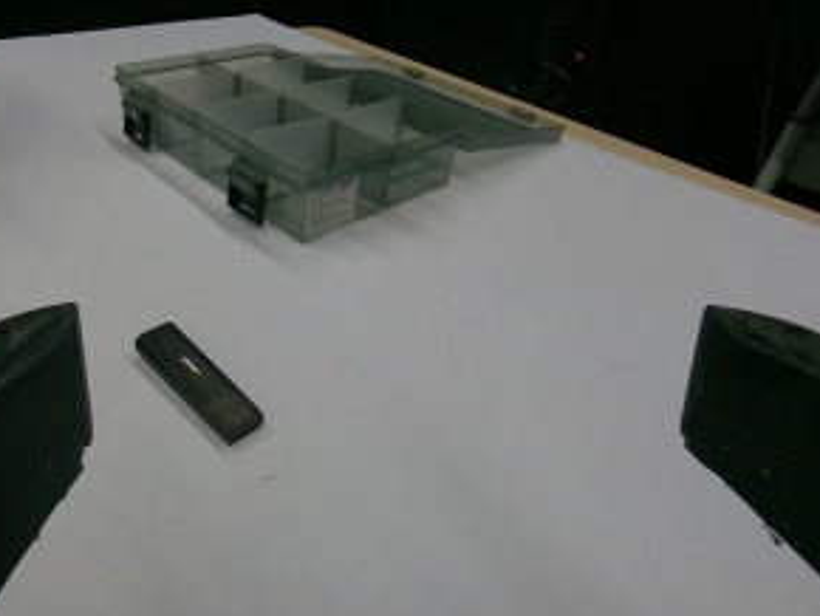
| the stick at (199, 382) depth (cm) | 22.7 |
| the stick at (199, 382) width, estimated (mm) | 18 |
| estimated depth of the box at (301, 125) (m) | 0.343 |
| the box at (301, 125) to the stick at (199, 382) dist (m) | 0.174 |
